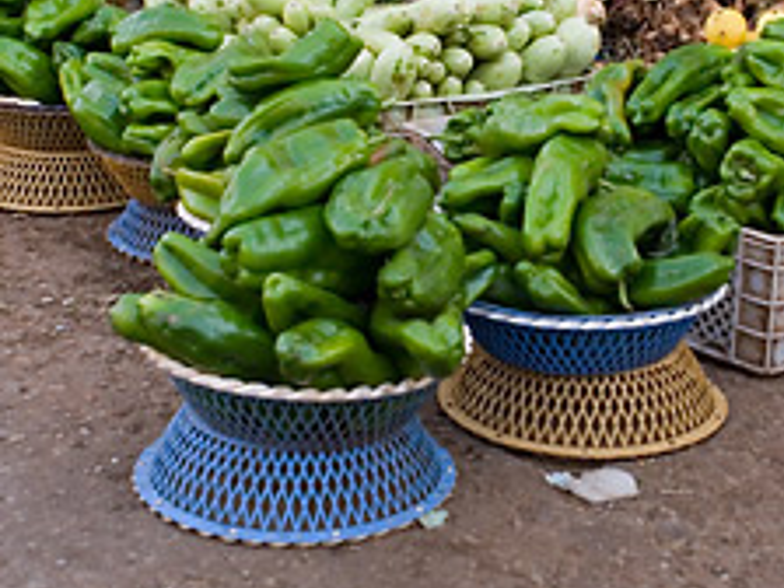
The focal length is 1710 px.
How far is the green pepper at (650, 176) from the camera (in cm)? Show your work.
Opposite edges: (612, 155), (695, 192)
Physical size ≈ 18.2 cm
Size in the image = sqrt((695 - 612)^2 + (192 - 155)^2) = 91 px
Depth = focal length * physical size / size in the image = 1710 * 18.2 / 91 = 342.0 cm
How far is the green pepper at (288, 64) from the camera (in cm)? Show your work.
Opposite edges: (237, 90), (354, 35)
Physical size ≈ 23.6 cm
Size in the image = sqrt((354 - 237)^2 + (90 - 35)^2) = 129 px
Depth = focal length * physical size / size in the image = 1710 * 23.6 / 129 = 312.8 cm
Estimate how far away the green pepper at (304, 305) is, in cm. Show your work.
Opposite edges: (263, 313), (362, 307)
Physical size ≈ 15.0 cm
Size in the image = sqrt((362 - 263)^2 + (313 - 307)^2) = 99 px
Depth = focal length * physical size / size in the image = 1710 * 15.0 / 99 = 259.1 cm
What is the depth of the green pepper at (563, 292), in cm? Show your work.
Opposite edges: (515, 265), (602, 313)
Physical size ≈ 16.9 cm
Size in the image = sqrt((602 - 515)^2 + (313 - 265)^2) = 99 px
Depth = focal length * physical size / size in the image = 1710 * 16.9 / 99 = 291.9 cm
